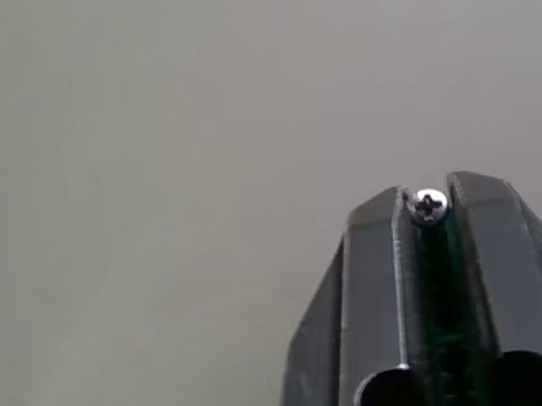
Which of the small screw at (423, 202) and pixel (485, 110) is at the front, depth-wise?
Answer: small screw at (423, 202)
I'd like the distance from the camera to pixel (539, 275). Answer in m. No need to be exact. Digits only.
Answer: 0.07
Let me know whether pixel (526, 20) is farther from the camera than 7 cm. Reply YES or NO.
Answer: YES.
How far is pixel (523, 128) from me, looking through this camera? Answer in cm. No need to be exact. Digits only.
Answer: 11
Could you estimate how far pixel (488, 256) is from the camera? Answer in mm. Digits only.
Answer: 68
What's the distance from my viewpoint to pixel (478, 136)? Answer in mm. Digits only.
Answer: 113
